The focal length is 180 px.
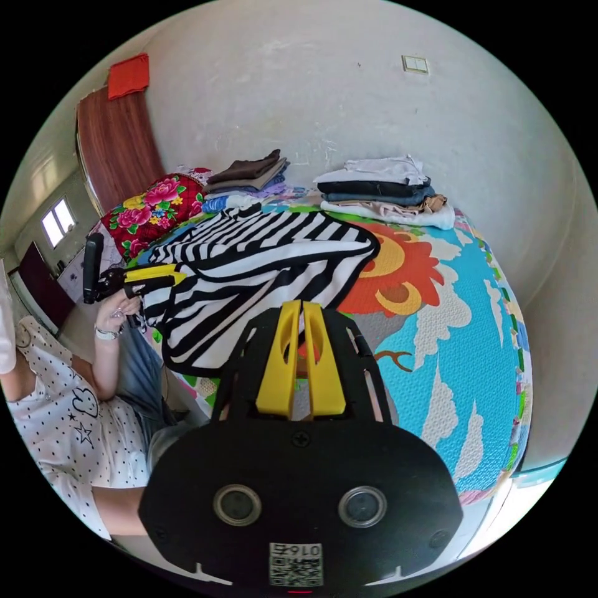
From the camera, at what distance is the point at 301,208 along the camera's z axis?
32.04 inches

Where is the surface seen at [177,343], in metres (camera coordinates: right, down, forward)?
(-0.274, 0.085, 0.329)

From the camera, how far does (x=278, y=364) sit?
0.07 meters

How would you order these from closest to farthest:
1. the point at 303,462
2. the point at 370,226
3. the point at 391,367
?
the point at 303,462 → the point at 391,367 → the point at 370,226

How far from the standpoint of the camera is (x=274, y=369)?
73 mm

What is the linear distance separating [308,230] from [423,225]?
45.3cm

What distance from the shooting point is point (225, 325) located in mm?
342

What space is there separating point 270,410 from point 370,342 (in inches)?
10.38

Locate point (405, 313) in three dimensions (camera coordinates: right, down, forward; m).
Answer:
(0.204, 0.017, 0.312)

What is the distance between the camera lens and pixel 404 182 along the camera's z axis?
0.47 m

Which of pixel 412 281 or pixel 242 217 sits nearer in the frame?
pixel 412 281

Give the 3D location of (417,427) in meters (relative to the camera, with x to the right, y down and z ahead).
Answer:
(0.166, 0.175, 0.183)

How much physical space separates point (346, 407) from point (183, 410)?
1.35 meters

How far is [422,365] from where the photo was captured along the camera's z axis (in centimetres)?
24.0

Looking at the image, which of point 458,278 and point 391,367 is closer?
point 391,367

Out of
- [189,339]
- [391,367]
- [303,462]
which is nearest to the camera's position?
[303,462]

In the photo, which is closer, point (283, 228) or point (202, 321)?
point (202, 321)

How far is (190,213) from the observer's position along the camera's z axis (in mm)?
1101

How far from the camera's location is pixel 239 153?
41.64 inches

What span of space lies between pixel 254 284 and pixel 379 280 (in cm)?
28.9

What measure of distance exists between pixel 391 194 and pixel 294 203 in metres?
0.57

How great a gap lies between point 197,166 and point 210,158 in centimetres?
23.5

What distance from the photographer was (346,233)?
558 millimetres
